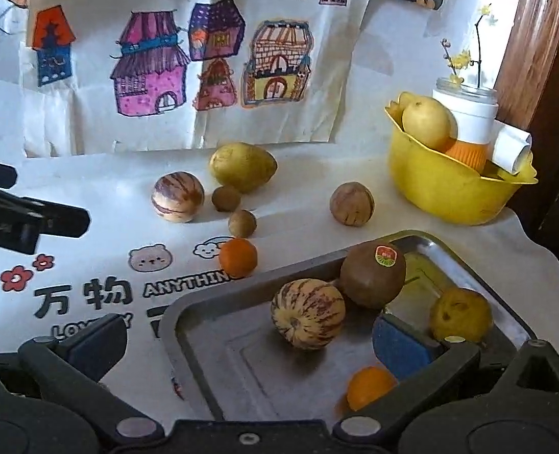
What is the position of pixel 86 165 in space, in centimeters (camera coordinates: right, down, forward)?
(-21.5, -7.0, 38.3)

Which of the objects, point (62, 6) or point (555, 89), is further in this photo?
point (555, 89)

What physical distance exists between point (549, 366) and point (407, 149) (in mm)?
370

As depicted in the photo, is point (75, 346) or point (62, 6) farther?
point (62, 6)

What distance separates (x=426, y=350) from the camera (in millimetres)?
94

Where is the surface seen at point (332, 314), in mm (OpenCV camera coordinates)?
(37, 61, 259)

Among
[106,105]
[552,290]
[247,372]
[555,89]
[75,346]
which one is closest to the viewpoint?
[75,346]

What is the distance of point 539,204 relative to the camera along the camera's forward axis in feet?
2.00

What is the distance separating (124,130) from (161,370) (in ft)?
0.81

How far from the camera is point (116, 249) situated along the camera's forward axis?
325 mm

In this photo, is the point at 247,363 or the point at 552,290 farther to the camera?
the point at 552,290

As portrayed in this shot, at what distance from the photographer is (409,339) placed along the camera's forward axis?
0.10 m

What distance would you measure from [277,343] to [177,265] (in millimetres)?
112

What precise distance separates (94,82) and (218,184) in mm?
178

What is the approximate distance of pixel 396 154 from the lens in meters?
0.44

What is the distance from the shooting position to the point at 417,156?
39.8cm

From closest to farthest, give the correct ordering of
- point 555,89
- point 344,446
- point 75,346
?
point 344,446 < point 75,346 < point 555,89

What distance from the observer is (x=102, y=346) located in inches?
4.00

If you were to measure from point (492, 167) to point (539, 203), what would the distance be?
0.933ft

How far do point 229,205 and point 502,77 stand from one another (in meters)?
0.43

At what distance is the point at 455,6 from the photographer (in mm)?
435

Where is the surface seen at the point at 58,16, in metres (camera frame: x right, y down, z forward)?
(-0.198, -0.195, 0.268)

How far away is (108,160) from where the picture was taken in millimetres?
392
